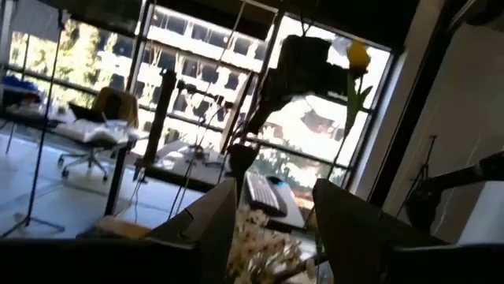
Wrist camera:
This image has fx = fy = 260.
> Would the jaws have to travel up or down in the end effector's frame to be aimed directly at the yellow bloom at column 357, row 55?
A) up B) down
A) up
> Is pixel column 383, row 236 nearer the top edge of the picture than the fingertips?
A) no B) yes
A) no
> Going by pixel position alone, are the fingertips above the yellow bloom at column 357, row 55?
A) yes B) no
B) no
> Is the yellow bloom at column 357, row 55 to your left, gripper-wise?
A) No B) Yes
A) No
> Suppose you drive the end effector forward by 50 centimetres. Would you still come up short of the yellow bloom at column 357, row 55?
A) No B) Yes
A) No
